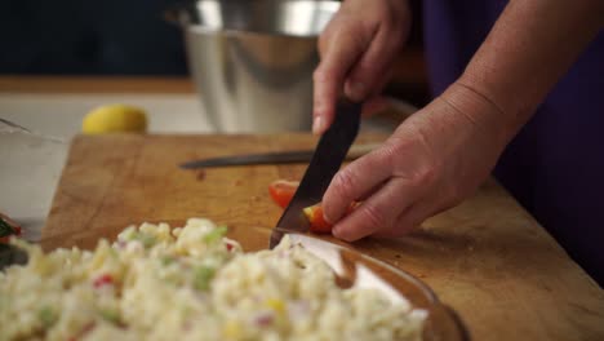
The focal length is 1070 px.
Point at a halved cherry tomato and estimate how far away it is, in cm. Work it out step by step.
Position in the image: (320, 220)
Edge pixels: (309, 221), (358, 204)
Apparent span = √((358 - 309)² + (221 - 204)²) = 52 px
Physical span ≈ 4.5 cm
Distance from the camera = focal length · physical span / apparent span = 1070 · 4.5 / 52 = 92.6 cm
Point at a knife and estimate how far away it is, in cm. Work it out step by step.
Position in the image: (271, 156)
Edge pixels: (181, 164), (377, 144)
Apparent span = √((377 - 181)² + (164 - 144)²) = 197 px
Physical span ≈ 20.3 cm
Distance from the camera = focal length · physical span / apparent span = 1070 · 20.3 / 197 = 110.3 cm
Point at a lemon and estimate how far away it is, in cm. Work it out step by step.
Position in the image: (115, 120)
Edge pixels: (81, 123), (146, 118)
Apparent span = √((146 - 81)² + (123 - 118)²) = 65 px
Physical span ≈ 7.4 cm
Distance from the camera = focal length · physical span / apparent span = 1070 · 7.4 / 65 = 121.8 cm
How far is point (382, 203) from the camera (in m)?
0.888
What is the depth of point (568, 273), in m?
0.912
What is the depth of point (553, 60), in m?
0.870
